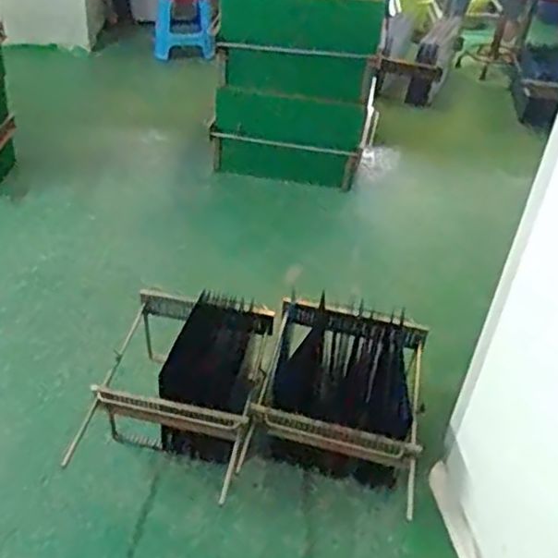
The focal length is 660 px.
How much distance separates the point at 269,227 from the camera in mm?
2734

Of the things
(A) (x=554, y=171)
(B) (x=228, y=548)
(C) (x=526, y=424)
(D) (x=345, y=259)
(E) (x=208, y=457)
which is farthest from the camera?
(D) (x=345, y=259)

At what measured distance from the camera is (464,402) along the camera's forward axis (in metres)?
1.692

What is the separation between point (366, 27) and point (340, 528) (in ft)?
6.483

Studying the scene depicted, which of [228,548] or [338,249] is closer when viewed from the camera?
[228,548]

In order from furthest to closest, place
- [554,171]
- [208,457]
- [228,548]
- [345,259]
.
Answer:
[345,259] > [208,457] > [228,548] > [554,171]

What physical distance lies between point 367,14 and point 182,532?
2094 millimetres

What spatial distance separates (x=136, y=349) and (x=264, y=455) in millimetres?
551

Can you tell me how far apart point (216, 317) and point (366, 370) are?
459 mm

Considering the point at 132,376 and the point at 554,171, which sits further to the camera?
the point at 132,376

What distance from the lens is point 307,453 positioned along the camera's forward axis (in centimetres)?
187.6

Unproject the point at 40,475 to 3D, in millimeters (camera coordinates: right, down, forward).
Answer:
(-669, 548, 1822)

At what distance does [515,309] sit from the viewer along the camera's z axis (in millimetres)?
1503

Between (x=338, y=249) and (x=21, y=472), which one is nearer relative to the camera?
(x=21, y=472)

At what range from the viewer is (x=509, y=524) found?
5.300 ft

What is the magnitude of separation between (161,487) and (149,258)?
915 mm

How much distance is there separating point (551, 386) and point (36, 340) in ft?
5.231

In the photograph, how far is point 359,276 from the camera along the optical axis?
2528 mm

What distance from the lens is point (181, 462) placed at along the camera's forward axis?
1896 mm

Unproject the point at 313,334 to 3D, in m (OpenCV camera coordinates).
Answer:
(0.098, 0.164, 2.023)

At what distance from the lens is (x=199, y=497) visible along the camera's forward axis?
1.841m

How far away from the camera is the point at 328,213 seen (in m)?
2.923

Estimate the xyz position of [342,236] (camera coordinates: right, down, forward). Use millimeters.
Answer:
(250, -175, 2748)
